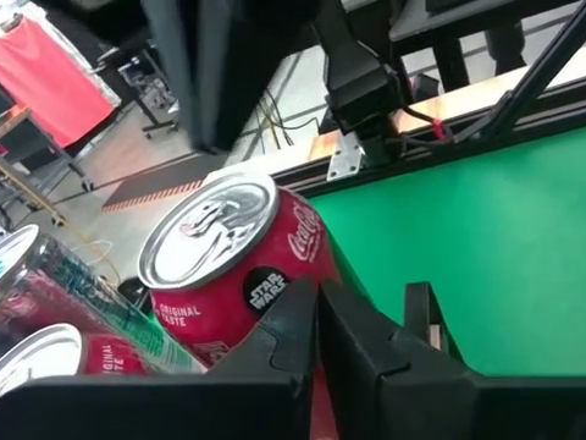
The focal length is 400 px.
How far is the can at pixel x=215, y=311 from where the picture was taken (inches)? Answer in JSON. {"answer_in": 4.3}
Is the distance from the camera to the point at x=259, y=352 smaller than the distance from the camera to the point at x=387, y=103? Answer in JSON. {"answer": true}
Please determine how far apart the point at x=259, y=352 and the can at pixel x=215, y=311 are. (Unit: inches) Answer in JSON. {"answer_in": 1.9}
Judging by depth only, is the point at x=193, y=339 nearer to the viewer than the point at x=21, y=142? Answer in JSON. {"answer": true}
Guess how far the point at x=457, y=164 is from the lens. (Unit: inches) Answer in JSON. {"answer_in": 19.8}
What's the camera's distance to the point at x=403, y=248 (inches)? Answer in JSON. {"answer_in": 17.5}
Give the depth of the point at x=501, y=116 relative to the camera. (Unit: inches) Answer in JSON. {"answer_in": 18.4}
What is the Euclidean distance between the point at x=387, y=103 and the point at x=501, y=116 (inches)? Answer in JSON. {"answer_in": 5.1}
